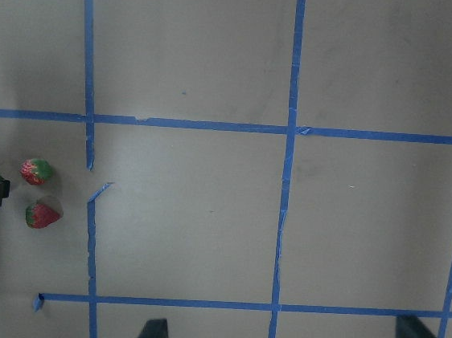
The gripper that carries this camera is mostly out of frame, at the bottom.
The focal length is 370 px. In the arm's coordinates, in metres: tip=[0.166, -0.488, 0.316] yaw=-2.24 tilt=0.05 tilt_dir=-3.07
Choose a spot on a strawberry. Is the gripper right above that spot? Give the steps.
Strawberry: pixel (36, 170)
Where the gripper would land: (255, 202)
Error right in the image: about -0.252 m
Error up in the image: about 0.049 m
Image right, in the arm's axes = (cos(yaw), sin(yaw)) = (cos(-2.24), sin(-2.24)) = (-0.620, -0.784)
Image up, in the arm's axes = (-sin(yaw), cos(yaw)) = (0.784, -0.620)
Move = error right * image right + error up * image up = -0.252 * (-0.620, -0.784) + 0.049 * (0.784, -0.620) = (0.195, 0.167) m
Target = tip + move = (0.166, -0.488) + (0.195, 0.167) = (0.361, -0.321) m
Length of the move = sqrt(0.195^2 + 0.167^2) = 0.257 m
Lined up (within 0.02 m)? 0.257 >= 0.02, so no
